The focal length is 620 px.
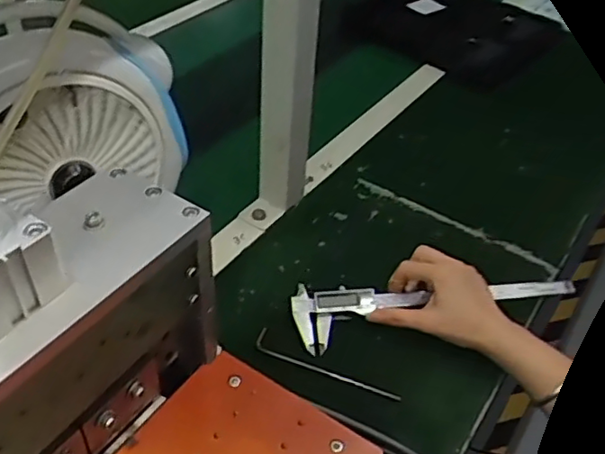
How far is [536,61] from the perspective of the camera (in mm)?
1110

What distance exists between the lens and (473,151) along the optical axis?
879 mm

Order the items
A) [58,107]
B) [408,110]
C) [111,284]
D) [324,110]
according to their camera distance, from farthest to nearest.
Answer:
[324,110], [408,110], [58,107], [111,284]

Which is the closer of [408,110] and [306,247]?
[306,247]

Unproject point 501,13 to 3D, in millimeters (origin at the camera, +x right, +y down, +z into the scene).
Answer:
(377, -406, 1184)

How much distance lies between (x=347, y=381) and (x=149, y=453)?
0.23 metres

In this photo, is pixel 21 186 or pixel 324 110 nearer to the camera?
pixel 21 186

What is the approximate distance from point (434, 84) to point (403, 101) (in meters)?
0.08

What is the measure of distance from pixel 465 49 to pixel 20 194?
2.796ft

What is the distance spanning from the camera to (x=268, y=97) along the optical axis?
0.62 metres

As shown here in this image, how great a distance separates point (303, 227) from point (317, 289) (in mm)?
98

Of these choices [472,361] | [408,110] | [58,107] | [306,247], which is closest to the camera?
[58,107]

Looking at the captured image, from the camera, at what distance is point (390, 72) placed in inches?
48.52

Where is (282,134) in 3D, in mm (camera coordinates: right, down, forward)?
(-22, -99, 671)

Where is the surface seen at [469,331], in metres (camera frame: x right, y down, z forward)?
(0.158, 0.100, 0.592)

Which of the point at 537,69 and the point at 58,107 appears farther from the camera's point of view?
the point at 537,69

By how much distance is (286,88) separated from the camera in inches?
23.87

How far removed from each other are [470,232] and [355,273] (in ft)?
0.54

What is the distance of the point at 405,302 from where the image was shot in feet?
2.12

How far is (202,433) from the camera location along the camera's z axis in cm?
41.1

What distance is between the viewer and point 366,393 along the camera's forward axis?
0.57 metres

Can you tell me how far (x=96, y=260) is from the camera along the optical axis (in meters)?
0.34

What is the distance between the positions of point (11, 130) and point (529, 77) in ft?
2.90
